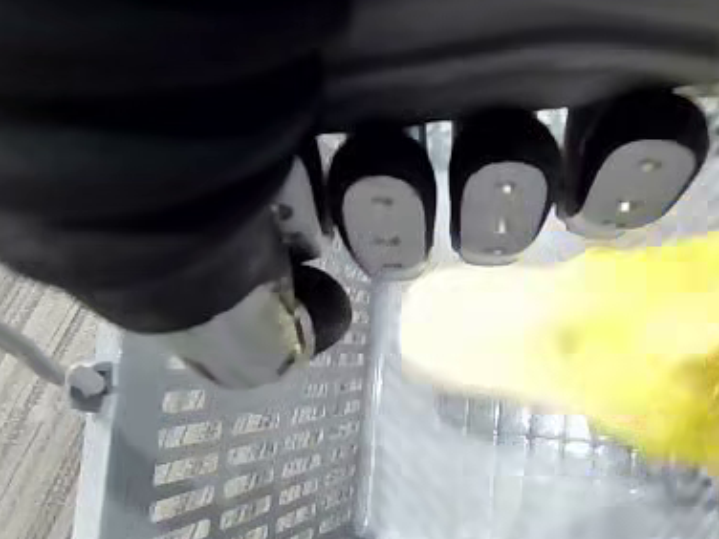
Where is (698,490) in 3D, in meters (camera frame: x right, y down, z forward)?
(0.178, 0.116, 0.291)

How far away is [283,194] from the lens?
87 millimetres

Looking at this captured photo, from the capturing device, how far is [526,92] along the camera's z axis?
8.0 centimetres

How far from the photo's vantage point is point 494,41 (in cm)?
6.8

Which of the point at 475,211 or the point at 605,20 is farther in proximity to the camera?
the point at 475,211

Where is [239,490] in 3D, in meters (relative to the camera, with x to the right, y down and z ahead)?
(-0.052, 0.097, 0.252)

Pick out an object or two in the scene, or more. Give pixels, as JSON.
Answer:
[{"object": "grey mesh basket", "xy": [230, 461]}, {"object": "yellow vegetable", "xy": [610, 339]}]

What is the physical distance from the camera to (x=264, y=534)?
0.878 feet

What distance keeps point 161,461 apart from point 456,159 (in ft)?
0.56

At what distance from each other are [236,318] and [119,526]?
152 mm

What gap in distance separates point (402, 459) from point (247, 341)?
0.29 meters

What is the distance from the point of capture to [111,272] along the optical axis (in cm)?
6.5

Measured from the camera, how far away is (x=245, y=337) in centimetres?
8.8

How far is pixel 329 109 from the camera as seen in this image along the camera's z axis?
0.08 metres

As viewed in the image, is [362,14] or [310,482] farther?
[310,482]

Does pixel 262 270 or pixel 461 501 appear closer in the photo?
pixel 262 270

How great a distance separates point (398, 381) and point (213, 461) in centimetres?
15.1

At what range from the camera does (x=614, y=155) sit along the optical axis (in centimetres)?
8.5
